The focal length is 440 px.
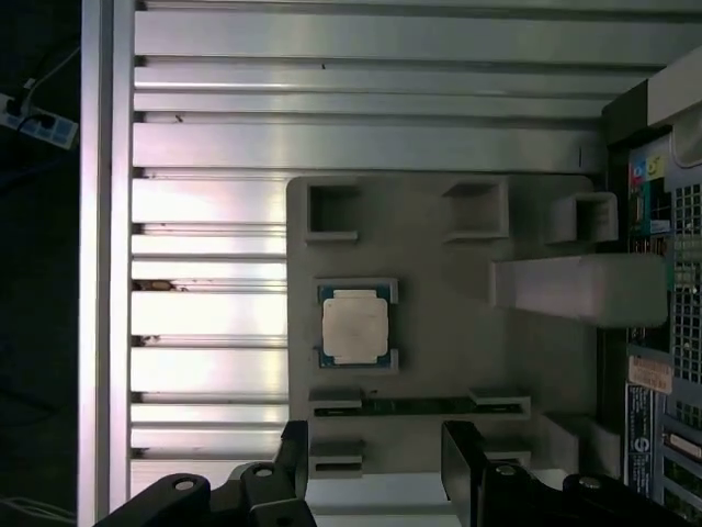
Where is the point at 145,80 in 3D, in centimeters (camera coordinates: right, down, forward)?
(-14.5, -13.5, 30.7)

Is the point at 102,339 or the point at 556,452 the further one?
the point at 102,339

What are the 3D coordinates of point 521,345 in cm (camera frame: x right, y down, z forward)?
(12.1, 5.3, 30.4)

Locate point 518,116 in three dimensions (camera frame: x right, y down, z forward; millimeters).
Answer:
(122, -110, 311)

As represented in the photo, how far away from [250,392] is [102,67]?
0.25m

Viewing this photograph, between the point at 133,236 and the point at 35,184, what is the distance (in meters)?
1.04

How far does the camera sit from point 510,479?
0.11m

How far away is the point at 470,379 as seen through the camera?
11.95 inches

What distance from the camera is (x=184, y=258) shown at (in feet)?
1.01

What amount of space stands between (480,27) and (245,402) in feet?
1.04

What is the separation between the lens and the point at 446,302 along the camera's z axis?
0.30 m

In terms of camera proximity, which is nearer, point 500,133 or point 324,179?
point 324,179

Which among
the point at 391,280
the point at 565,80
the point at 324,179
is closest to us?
the point at 324,179

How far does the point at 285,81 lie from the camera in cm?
30.9

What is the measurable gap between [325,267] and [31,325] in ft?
3.72

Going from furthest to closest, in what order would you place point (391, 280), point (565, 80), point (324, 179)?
1. point (565, 80)
2. point (391, 280)
3. point (324, 179)

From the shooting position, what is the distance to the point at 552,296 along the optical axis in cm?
21.2

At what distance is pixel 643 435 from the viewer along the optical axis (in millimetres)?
293

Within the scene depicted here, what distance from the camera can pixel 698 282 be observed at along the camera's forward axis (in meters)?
0.24

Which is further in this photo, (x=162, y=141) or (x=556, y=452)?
(x=162, y=141)

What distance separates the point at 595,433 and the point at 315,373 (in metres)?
0.19

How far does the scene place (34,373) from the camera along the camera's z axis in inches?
43.24

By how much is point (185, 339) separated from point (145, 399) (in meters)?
0.05
